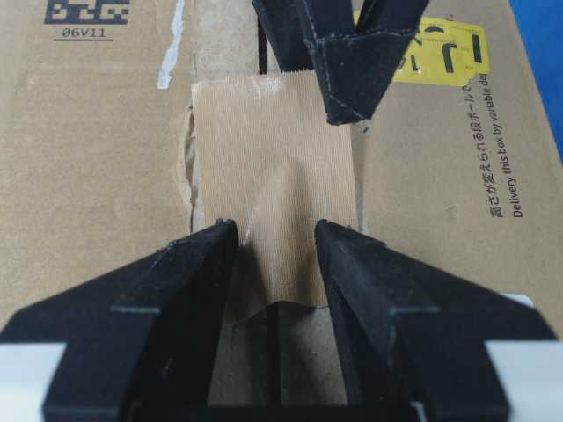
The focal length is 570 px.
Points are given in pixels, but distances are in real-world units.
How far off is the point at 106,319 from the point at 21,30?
0.507ft

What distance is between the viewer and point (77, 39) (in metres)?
0.205

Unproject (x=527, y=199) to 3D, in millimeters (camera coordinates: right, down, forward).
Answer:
(84, -7, 192)

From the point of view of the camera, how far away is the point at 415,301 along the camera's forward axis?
0.098m

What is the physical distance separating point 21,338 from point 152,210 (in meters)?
0.093

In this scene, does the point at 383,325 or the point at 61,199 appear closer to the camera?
the point at 383,325

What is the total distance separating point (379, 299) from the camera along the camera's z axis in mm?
98

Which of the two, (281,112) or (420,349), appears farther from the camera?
(281,112)

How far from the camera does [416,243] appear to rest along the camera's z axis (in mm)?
180

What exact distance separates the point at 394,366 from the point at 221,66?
0.462ft

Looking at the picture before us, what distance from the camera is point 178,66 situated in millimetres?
202

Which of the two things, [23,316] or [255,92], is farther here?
[255,92]

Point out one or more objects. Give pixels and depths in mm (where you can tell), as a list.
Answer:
- matrix code [85, 10]
- square tan tape [273, 158]: 176 mm
- yellow sticker [440, 53]: 213 mm

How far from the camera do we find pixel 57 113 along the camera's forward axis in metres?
0.192

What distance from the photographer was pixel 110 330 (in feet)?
0.298

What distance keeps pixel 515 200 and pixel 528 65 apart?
6.2cm

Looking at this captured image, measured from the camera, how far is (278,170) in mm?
175

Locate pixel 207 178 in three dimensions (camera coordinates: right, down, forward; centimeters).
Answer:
(-2.2, -1.2, 17.7)
